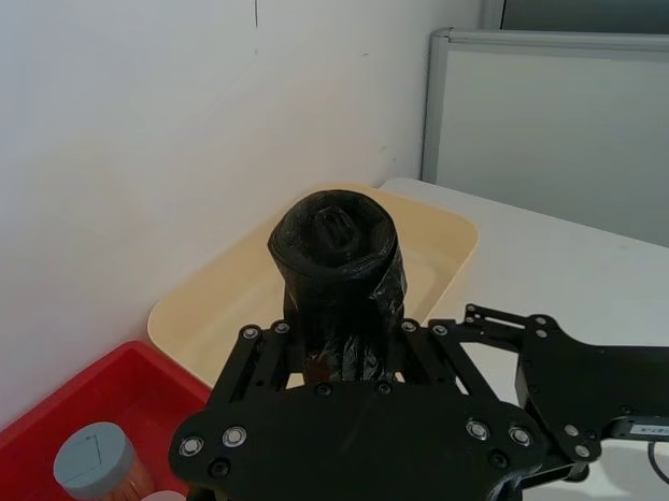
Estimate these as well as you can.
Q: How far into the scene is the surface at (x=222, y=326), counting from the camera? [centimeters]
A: The surface at (x=222, y=326) sits about 51.5 centimeters away.
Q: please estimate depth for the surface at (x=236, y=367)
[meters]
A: Close to 0.138 meters.
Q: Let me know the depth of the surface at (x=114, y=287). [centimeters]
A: It's about 40.3 centimeters away.
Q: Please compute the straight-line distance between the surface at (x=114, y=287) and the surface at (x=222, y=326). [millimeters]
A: About 145 millimeters, straight-line.
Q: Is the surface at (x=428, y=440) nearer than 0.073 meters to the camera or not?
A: no
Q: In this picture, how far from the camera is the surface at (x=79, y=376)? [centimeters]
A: I'd say 38.9 centimeters.
